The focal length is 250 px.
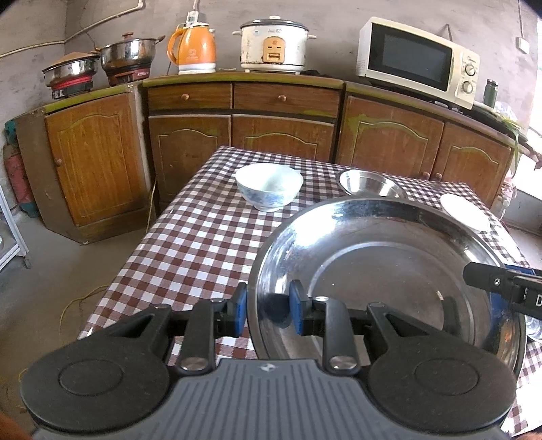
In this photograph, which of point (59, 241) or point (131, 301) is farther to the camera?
point (59, 241)

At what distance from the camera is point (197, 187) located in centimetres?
54.1

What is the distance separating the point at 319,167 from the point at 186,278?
0.497m

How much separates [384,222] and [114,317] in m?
0.332

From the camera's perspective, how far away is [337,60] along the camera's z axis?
1.017 m

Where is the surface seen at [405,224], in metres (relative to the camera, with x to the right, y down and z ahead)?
(0.121, -0.005, 0.202)

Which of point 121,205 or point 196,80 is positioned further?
point 121,205

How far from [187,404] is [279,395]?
21 millimetres

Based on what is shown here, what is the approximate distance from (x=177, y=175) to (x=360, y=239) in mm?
977

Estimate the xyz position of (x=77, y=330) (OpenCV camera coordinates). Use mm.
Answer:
(-686, 359, 650)

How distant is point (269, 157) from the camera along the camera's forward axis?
28.95 inches

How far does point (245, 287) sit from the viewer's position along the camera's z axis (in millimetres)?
140

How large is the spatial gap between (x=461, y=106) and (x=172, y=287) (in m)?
1.093

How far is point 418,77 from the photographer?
0.668 m

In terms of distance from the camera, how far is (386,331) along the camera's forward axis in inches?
2.83

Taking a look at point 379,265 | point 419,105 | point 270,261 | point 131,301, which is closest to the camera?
point 270,261

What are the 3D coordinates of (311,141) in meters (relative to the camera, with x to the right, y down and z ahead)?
(0.148, -0.314, 0.848)

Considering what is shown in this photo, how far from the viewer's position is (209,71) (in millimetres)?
873

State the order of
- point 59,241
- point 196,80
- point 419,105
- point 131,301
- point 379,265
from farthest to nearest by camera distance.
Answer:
point 59,241 > point 196,80 > point 419,105 > point 131,301 > point 379,265

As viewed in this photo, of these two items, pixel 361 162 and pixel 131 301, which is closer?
pixel 131 301

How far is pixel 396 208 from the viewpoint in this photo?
20.4cm

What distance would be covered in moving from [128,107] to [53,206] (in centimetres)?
63.2

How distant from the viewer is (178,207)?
18.60 inches
